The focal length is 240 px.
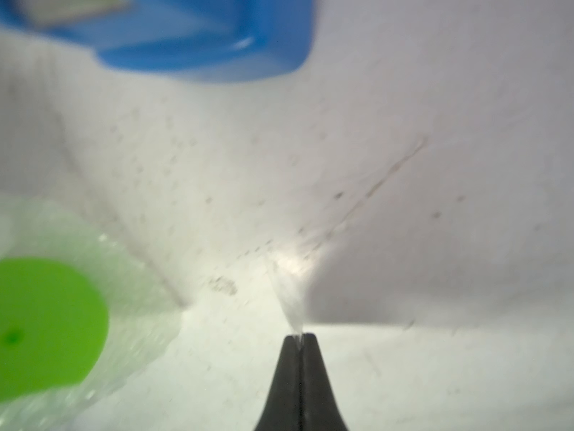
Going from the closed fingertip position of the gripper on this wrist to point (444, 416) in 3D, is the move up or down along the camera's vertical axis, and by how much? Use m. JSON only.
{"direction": "down", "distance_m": 0.031}

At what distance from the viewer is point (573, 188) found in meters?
0.06

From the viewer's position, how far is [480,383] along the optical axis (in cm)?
8.9

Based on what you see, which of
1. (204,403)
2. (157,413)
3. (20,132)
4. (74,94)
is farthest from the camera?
(157,413)

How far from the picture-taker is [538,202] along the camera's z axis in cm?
6.1

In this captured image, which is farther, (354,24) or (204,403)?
(204,403)

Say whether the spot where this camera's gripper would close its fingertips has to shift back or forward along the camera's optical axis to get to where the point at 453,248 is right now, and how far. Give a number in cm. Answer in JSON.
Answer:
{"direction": "back", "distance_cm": 2.2}

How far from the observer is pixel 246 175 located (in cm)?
8.8

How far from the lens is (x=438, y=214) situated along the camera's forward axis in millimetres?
71

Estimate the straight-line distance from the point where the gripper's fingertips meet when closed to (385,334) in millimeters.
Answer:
35

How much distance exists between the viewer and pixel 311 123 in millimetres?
73

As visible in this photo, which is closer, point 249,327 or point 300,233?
point 300,233

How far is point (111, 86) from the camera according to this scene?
0.09 meters

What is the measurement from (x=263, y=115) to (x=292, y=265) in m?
0.05

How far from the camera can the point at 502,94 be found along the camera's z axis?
5.6 centimetres

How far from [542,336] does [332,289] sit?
68 mm

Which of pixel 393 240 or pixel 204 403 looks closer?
pixel 393 240

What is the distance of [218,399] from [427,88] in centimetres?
19.3

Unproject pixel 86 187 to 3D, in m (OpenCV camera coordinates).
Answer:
(-0.096, -0.013, 0.121)

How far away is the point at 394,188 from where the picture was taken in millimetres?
73

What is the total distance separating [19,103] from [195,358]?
149 mm

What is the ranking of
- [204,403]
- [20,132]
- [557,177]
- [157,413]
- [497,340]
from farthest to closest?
1. [157,413]
2. [204,403]
3. [20,132]
4. [497,340]
5. [557,177]

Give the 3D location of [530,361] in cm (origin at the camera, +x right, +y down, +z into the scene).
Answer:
(8.3, 4.6, 7.9)

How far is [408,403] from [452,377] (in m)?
0.03

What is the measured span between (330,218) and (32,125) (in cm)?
14.3

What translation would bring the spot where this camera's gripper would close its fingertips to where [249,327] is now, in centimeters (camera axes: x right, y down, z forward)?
(-2.4, 0.3, 2.7)

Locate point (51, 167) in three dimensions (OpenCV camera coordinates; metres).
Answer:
(-0.116, -0.022, 0.124)
